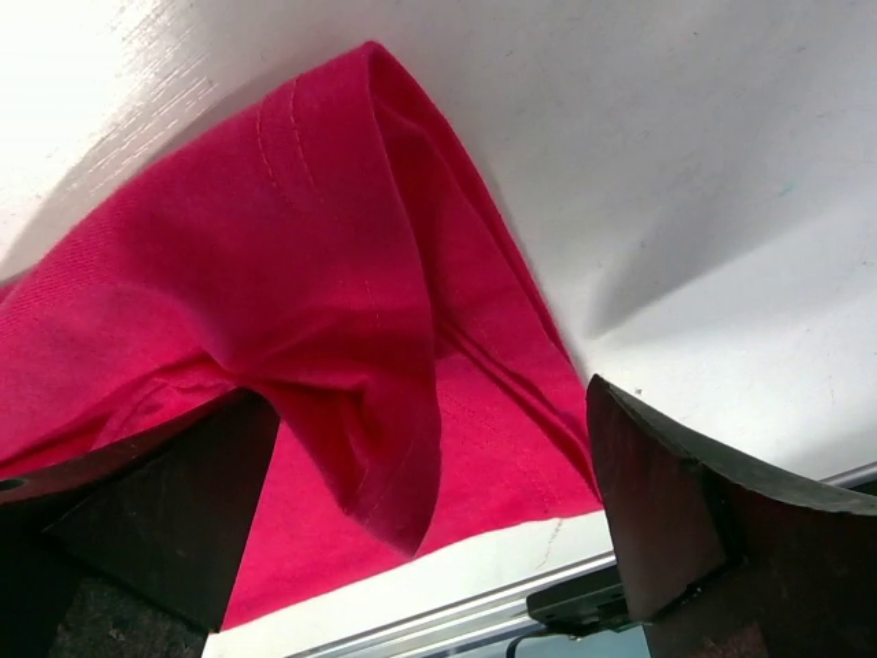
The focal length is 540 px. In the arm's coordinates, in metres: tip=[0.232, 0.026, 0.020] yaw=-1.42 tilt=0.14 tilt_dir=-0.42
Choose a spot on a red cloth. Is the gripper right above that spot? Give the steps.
Red cloth: at (318, 257)
Going straight down, the gripper lands at: (430, 393)
Offset right in the image ≈ -0.022 m
Offset up in the image ≈ 0.048 m
Image right, in the arm's axes = (cos(yaw), sin(yaw)) = (cos(-1.42), sin(-1.42)) = (0.150, -0.989)
Image up, in the arm's axes = (-sin(yaw), cos(yaw)) = (0.989, 0.150)
Move = offset right × image right + offset up × image up = -0.022 × (0.150, -0.989) + 0.048 × (0.989, 0.150) = (0.044, 0.029) m
Target = tip + move = (0.232, 0.026) + (0.044, 0.029) = (0.276, 0.055) m
Distance to move = √(0.044² + 0.029²) = 0.053 m
Lined up (within 0.02 m)? 0.053 ≥ 0.02, so no
